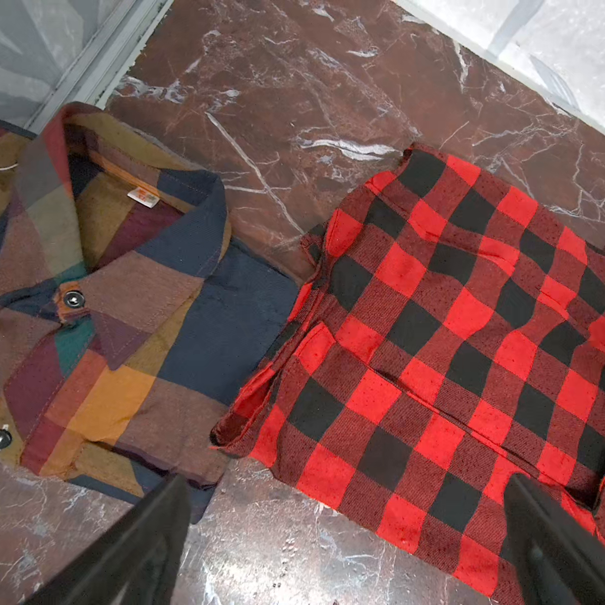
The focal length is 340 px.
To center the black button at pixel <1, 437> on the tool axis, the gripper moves 9.1in left and 3.6in down.
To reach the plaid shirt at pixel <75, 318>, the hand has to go left.
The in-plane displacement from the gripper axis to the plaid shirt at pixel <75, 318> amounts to 7.6in left and 1.3in down.
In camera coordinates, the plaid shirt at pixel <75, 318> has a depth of 9.6in.
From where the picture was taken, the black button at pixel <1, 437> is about 8.9in away.
